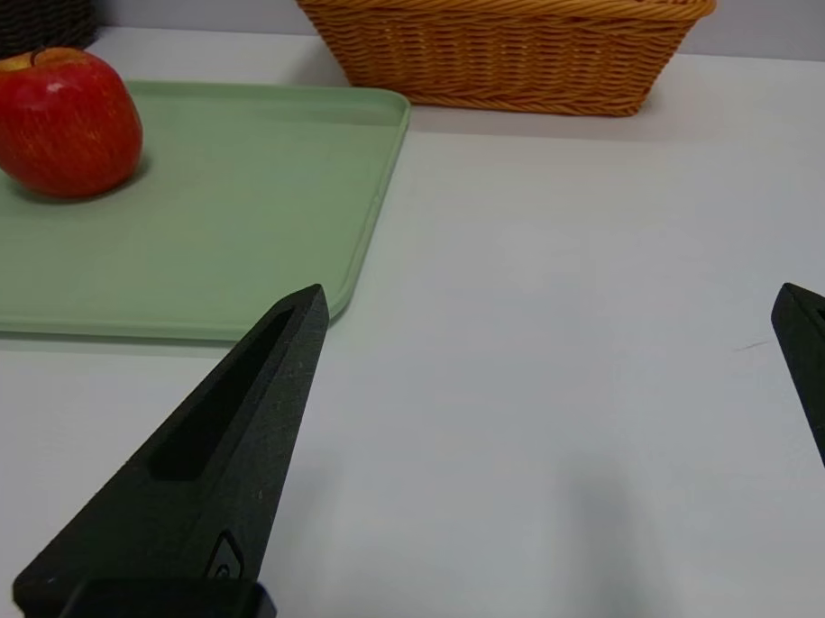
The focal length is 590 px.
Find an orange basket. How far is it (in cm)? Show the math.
Position in the image: (567, 57)
Edge pixels: (335, 58), (669, 58)
Span in pixels = 669 − 335 = 334 px
Real span ≈ 24.0 cm
Distance = focal length × real span / span in pixels = 590 × 24.0 / 334 = 42.4 cm
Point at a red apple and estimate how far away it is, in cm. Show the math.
Position in the image: (46, 102)
Edge pixels: (33, 52), (71, 197)
Span in pixels = √((71 − 33)² + (197 − 52)²) = 150 px
Real span ≈ 7.7 cm
Distance = focal length × real span / span in pixels = 590 × 7.7 / 150 = 30.3 cm
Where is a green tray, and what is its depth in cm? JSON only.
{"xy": [162, 259], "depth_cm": 29.8}
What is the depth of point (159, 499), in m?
0.069
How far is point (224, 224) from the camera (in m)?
0.323
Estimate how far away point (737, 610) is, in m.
0.182
